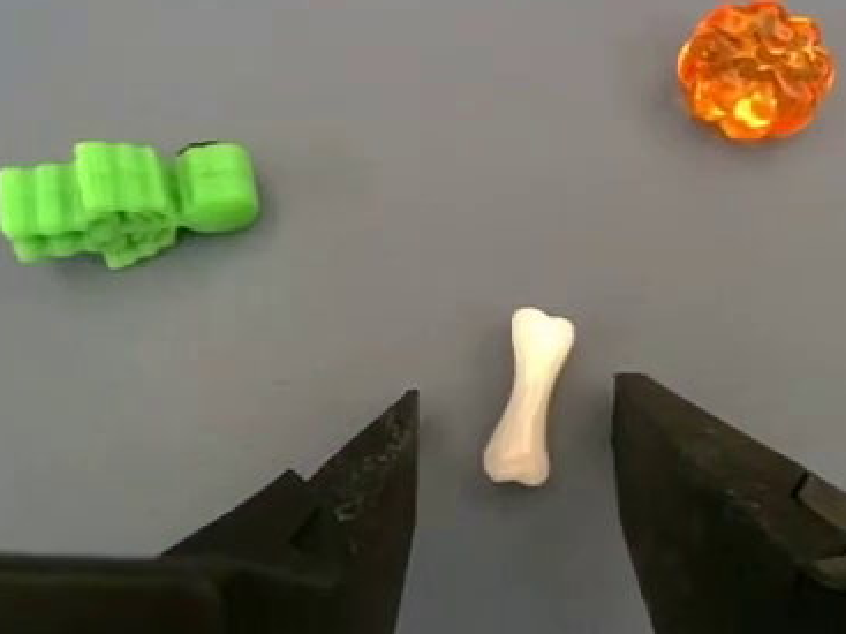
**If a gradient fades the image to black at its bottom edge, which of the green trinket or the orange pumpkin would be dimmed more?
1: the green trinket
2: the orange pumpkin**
1: the green trinket

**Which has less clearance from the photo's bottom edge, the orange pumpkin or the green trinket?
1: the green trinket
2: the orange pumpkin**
1: the green trinket

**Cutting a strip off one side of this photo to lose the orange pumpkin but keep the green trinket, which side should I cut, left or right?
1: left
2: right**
2: right

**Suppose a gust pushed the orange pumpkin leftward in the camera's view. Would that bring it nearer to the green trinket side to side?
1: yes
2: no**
1: yes

